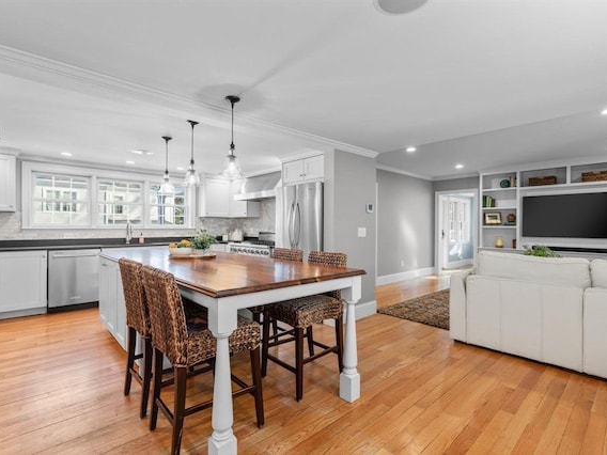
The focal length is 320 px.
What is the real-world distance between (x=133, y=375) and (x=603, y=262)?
378cm

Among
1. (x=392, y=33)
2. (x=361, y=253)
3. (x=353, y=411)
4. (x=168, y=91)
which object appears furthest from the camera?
(x=361, y=253)

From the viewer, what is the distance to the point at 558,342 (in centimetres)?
275

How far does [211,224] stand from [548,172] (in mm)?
6806

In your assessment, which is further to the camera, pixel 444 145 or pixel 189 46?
pixel 444 145

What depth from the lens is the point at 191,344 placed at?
5.74 ft

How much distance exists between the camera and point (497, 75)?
2.31 metres

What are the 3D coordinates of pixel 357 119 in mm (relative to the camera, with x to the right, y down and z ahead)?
(542, -1088, 3248)

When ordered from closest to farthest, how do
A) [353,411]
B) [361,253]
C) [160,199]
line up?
[353,411] < [361,253] < [160,199]

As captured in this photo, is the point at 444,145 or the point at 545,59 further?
the point at 444,145

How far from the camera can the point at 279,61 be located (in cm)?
213

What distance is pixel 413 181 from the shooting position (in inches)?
293

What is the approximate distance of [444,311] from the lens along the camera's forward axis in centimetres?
458

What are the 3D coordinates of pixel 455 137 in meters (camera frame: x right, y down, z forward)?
(1.83, -1.08, 3.88)

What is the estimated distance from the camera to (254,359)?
6.25 ft

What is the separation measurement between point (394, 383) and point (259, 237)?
4590 mm

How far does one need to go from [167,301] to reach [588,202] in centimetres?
698

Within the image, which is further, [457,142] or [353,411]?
[457,142]

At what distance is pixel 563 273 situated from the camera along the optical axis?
2776 millimetres

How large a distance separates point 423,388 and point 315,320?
3.33 ft

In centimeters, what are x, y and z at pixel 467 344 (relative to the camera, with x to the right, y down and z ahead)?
(170, 121, 335)

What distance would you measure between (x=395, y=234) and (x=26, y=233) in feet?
21.3

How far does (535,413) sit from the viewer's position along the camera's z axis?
215 cm
